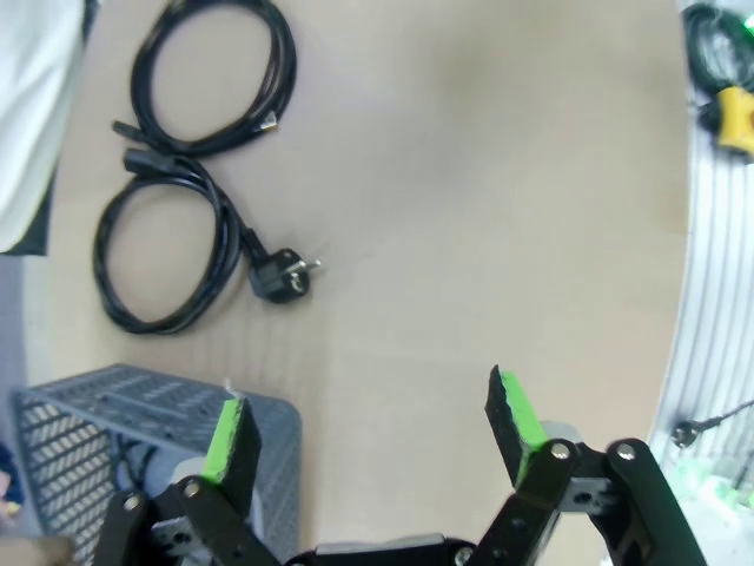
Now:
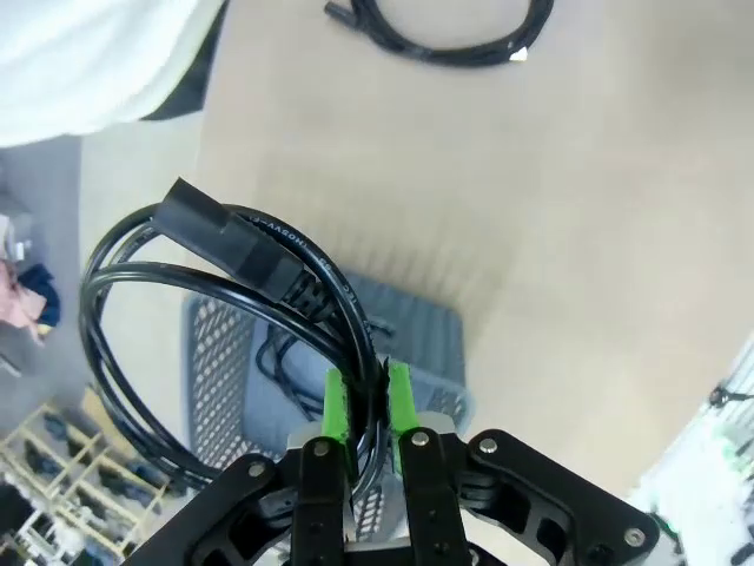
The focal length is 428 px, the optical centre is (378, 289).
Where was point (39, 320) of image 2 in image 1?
[6, 497]
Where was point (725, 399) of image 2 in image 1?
[694, 432]
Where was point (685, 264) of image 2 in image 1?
[543, 275]
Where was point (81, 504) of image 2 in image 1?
out of view
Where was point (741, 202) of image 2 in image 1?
[589, 178]
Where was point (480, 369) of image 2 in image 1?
[337, 466]
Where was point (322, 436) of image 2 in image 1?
on the gripper
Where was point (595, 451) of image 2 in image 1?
hidden
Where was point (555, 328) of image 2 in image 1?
[405, 397]
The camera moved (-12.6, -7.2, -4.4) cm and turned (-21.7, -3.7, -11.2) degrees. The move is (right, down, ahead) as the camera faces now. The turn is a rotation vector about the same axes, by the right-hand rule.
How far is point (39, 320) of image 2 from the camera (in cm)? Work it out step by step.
Match in image 1: (6, 497)
Lens distortion: too large to triangulate
Estimated depth ≈ 181.4 cm
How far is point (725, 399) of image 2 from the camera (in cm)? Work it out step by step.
Match in image 1: (694, 432)
Lens distortion: too large to triangulate
Estimated depth ≈ 47.2 cm
